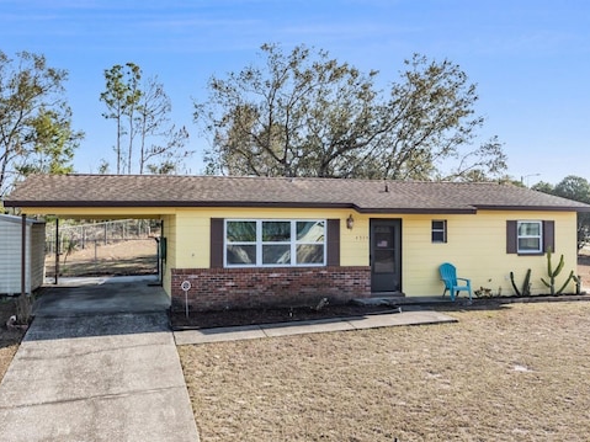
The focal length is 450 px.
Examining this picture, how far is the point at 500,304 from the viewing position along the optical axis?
37.3 ft

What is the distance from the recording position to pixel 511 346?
758 centimetres

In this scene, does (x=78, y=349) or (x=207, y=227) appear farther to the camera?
(x=207, y=227)

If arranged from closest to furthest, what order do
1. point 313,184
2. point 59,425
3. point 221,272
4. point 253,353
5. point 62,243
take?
point 59,425
point 253,353
point 221,272
point 313,184
point 62,243

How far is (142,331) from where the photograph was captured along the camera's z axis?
800 cm

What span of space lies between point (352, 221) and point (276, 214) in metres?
1.86

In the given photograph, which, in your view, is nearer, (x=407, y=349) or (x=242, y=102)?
(x=407, y=349)

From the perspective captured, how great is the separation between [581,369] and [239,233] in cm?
667

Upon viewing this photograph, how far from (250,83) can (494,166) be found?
582 inches

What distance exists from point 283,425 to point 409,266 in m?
7.66

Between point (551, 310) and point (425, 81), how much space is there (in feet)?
57.1

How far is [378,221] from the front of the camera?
37.1 ft

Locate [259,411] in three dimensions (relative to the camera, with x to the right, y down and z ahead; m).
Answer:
(-0.38, 2.04, 4.84)

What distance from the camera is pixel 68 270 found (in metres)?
17.1

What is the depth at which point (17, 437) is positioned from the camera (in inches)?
166

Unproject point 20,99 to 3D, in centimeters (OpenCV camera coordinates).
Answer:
(-1396, -620, 2243)

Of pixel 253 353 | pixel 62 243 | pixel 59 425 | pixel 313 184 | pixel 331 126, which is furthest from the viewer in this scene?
pixel 331 126

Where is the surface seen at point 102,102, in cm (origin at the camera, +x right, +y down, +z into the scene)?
(-1256, -773, 2912)

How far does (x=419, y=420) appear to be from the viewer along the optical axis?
472cm

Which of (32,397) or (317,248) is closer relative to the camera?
(32,397)

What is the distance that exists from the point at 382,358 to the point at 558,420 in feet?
7.96

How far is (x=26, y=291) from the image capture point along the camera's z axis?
965cm

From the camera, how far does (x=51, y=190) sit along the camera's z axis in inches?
378
